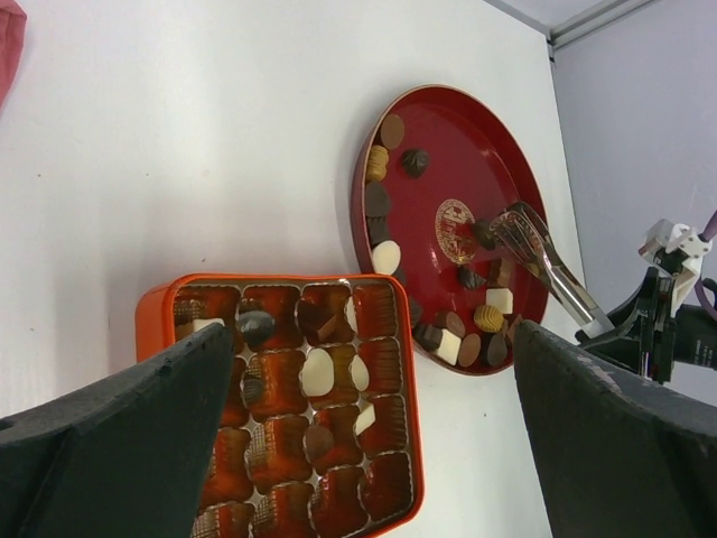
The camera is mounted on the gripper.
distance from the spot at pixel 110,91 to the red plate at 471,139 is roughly 37.9 centimeters
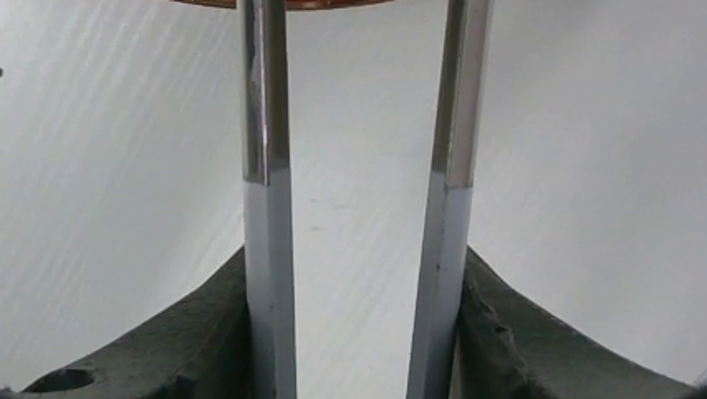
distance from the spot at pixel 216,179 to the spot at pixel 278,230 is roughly 14.6 centimeters
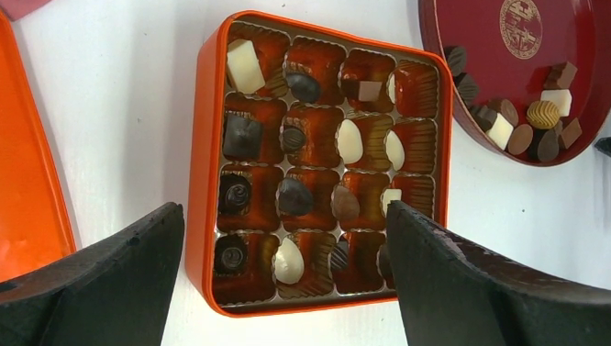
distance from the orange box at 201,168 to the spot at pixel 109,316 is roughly 16.5 centimeters
